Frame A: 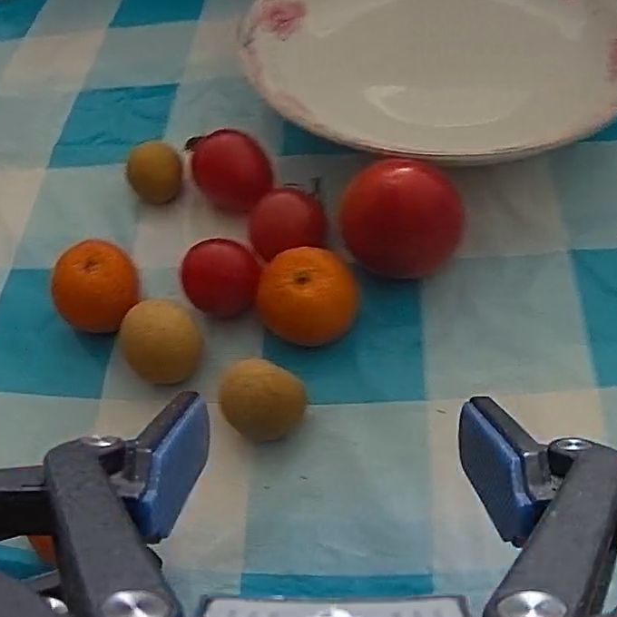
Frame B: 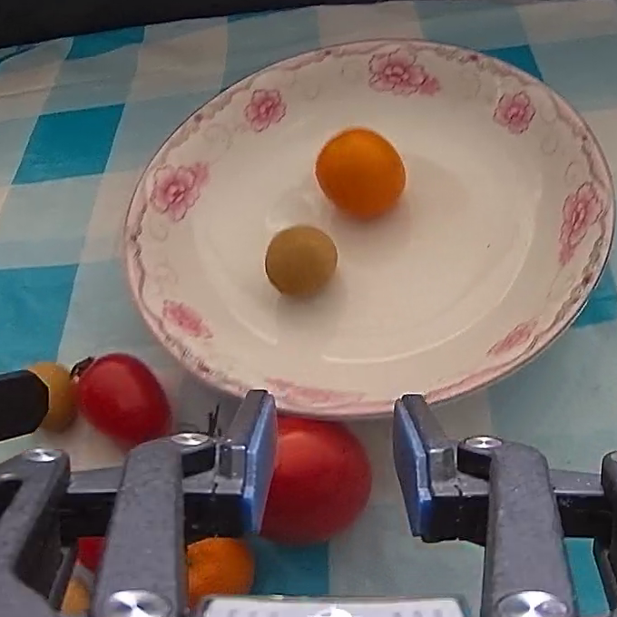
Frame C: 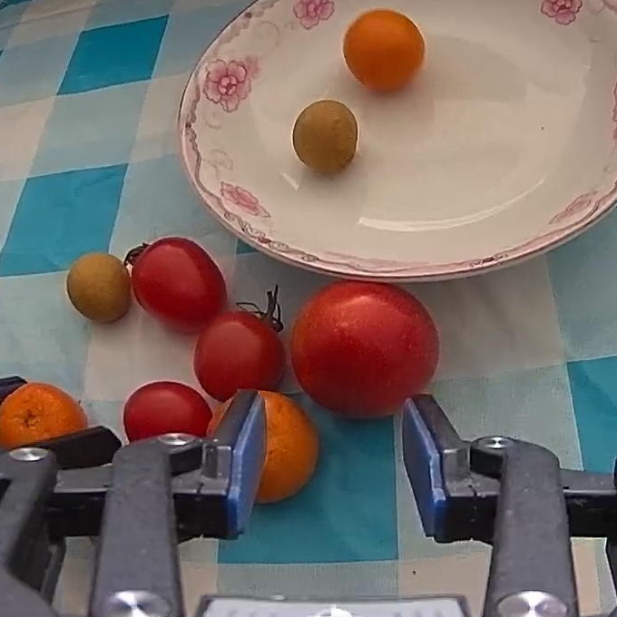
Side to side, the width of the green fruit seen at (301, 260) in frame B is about 3 cm.
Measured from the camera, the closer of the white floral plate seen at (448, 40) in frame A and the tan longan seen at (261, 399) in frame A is the tan longan.
